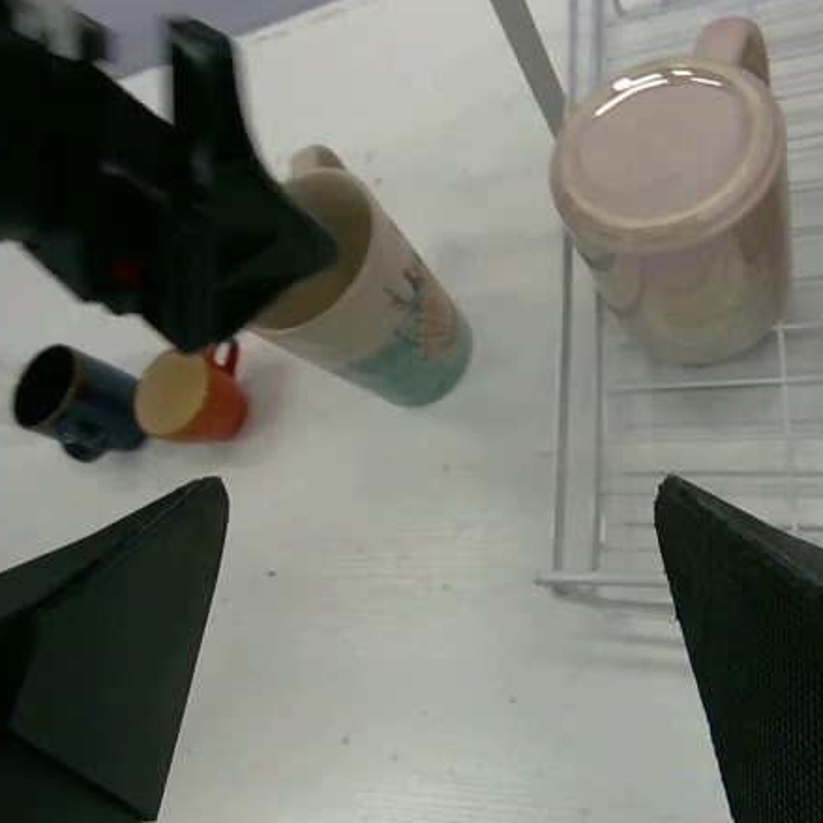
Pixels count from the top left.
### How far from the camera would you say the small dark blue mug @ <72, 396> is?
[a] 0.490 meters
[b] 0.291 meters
a

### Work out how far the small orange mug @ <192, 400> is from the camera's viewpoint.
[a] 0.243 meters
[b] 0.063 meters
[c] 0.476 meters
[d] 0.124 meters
c

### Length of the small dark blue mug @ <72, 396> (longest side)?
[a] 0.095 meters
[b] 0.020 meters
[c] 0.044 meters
a

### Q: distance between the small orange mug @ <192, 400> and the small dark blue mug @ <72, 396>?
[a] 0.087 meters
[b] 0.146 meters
a

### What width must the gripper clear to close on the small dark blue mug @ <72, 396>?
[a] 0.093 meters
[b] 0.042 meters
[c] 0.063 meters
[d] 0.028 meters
c

